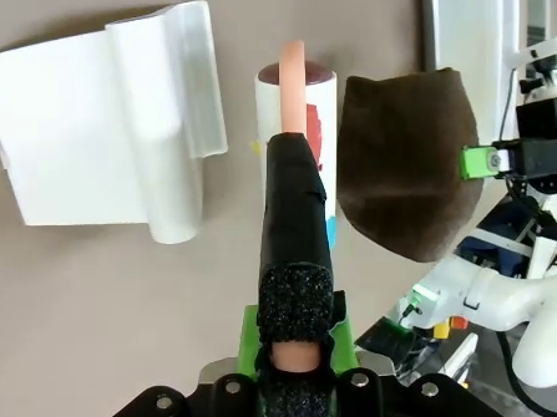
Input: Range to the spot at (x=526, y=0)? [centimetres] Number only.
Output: 69.5
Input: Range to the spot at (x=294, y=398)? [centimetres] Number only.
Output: 11.4
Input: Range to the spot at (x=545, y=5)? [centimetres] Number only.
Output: 138.9
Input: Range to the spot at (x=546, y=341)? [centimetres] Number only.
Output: 68.3
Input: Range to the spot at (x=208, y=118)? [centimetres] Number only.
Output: 30.3
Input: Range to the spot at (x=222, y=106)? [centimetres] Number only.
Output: 31.4
